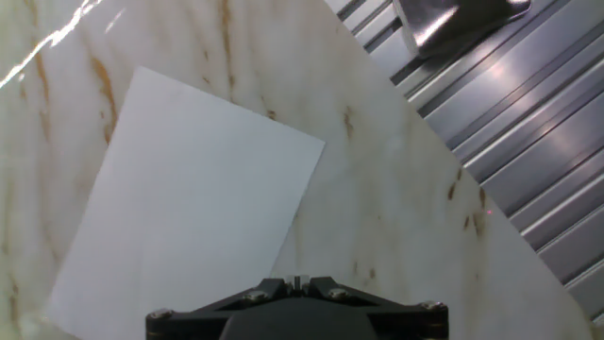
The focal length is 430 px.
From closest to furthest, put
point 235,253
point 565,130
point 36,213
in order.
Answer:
point 565,130 < point 235,253 < point 36,213

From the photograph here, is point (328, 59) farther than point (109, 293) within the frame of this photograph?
No

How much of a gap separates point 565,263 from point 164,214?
38.2cm

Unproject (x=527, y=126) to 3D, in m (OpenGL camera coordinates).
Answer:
(0.198, 0.036, -0.382)

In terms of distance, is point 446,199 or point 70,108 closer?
point 446,199

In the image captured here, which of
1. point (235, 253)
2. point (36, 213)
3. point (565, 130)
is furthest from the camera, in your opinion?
point (36, 213)

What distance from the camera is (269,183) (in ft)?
1.376

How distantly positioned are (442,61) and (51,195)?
42.3cm

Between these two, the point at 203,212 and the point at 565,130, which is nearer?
the point at 565,130

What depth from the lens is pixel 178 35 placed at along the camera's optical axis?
429 mm

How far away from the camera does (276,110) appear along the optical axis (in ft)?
1.365

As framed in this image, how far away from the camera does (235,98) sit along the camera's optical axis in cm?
42.3

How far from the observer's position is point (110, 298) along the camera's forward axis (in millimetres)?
452

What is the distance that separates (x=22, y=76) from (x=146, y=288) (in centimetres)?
26.4

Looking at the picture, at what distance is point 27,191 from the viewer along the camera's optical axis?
18.29 inches

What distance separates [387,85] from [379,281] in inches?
7.29

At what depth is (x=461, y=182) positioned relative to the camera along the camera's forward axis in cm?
39.0

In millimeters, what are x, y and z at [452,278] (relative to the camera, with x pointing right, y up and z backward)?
(136, -103, -394)

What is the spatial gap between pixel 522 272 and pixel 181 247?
32.5 centimetres

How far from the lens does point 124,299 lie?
449mm

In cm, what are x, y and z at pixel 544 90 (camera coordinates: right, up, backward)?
(21.1, 6.7, -37.8)

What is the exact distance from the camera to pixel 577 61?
0.372m

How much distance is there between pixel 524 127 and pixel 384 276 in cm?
18.4
